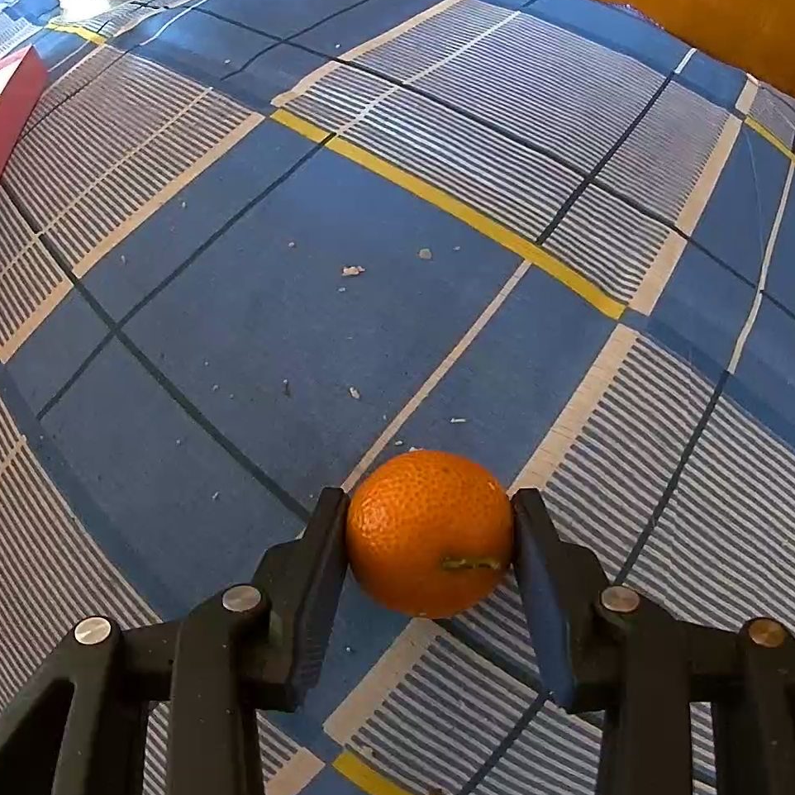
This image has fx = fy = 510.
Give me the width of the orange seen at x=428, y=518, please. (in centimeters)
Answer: 3.6 centimeters.
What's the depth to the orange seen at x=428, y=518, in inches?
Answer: 3.9 inches.
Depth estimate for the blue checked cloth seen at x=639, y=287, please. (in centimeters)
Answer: 16.0 centimeters.
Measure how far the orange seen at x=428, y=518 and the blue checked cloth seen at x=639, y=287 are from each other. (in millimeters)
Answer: 110 millimeters.
